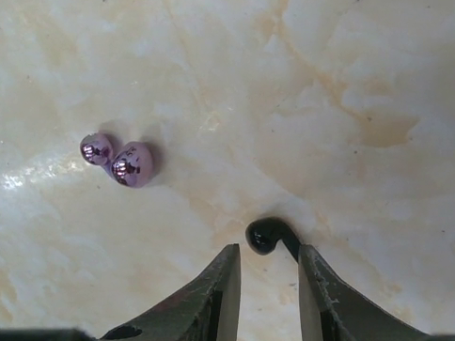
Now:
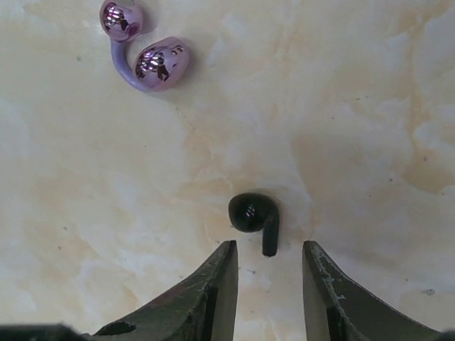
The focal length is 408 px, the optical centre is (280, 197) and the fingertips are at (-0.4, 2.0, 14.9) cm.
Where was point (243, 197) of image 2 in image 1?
[251, 227]
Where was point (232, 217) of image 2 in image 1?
[252, 246]
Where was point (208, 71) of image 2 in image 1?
[170, 150]
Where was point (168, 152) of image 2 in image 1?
[186, 219]
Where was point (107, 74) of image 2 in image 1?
[118, 188]
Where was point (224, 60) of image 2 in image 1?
[173, 136]
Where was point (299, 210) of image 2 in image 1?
[304, 216]
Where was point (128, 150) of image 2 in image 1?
[162, 232]
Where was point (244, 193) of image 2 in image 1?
[252, 223]
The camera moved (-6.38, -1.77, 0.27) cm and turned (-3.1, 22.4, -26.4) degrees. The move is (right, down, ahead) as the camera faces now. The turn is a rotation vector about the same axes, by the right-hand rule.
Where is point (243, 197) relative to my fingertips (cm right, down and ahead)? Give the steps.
Same point in image 1: (251, 227)
Lens distortion: small
Corrected for the turn = (251, 227) rotated by (3.1, -22.4, 26.4) degrees = (76, 150)
Disparity in x = 76 - 243 = -167 px
Pixels from centre = 76 - 280 = -204 px
Depth = (focal length × move right - pixels from centre × move ahead) / disparity = (408 × (-6.38) - (-204) × 0.27) / (-167) = (-2603.04 - (-55.08)) / (-167) = -2547.96 / (-167) = 15.3 cm
Right of the camera = (x - centre x) × depth / focal length = (243 - 280) × 15.3 / 408 = -1.4 cm
Down from the camera = (y - centre y) × depth / focal length = (197 - 197) × 15.3 / 408 = 0.0 cm
From the fingertips = (right, down, depth) - fingertips = (-1.4, 0.0, 15.3) - (-0.4, 2.0, 14.9) = (-1.0, -2.0, 0.4) cm
Between the fingers? no
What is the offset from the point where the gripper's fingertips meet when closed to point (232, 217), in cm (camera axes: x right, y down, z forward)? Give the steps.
Same point in image 1: (252, 246)
Lens distortion: small
Corrected for the turn = (252, 246) rotated by (3.1, -22.4, 26.4) degrees = (68, 170)
Disparity in x = 68 - 232 = -164 px
Pixels from centre = 68 - 280 = -212 px
Depth = (focal length × move right - pixels from centre × move ahead) / disparity = (408 × (-6.38) - (-212) × 0.27) / (-164) = (-2603.04 - (-57.24)) / (-164) = -2545.8 / (-164) = 15.5 cm
Right of the camera = (x - centre x) × depth / focal length = (232 - 280) × 15.5 / 408 = -1.8 cm
Down from the camera = (y - centre y) × depth / focal length = (217 - 197) × 15.5 / 408 = 0.8 cm
From the fingertips = (right, down, depth) - fingertips = (-1.8, 0.8, 15.5) - (-0.4, 2.0, 14.9) = (-1.4, -1.2, 0.6) cm
Between the fingers? maybe
